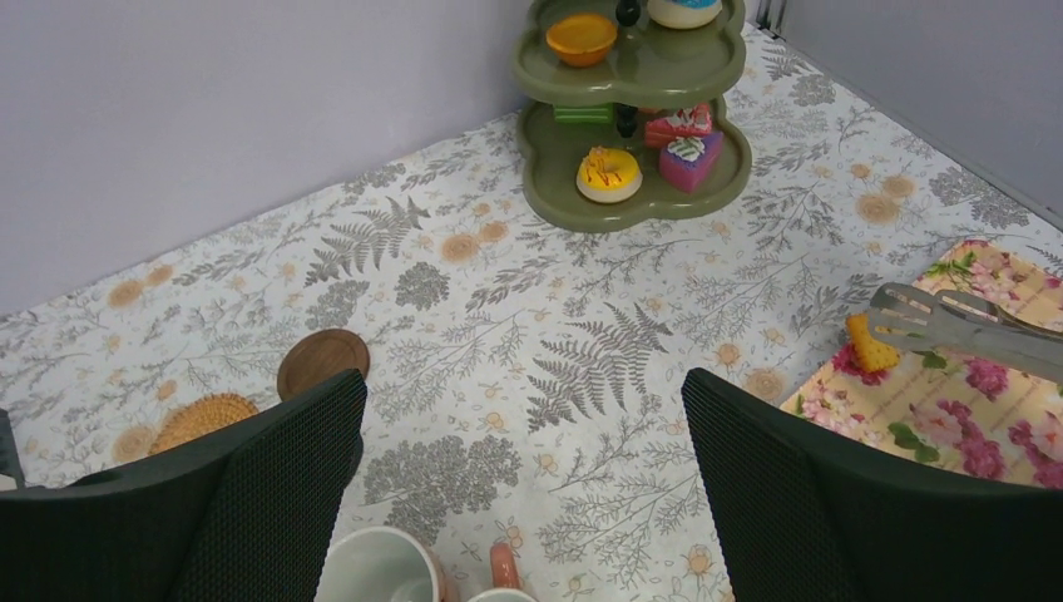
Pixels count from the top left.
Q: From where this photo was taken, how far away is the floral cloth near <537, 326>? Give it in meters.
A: 0.512 m.
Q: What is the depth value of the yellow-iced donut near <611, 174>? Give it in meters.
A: 0.565 m.
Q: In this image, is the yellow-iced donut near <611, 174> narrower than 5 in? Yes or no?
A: Yes.
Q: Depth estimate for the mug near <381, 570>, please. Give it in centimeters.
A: 35.4 cm.
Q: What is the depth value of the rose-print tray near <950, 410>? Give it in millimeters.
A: 415 mm.
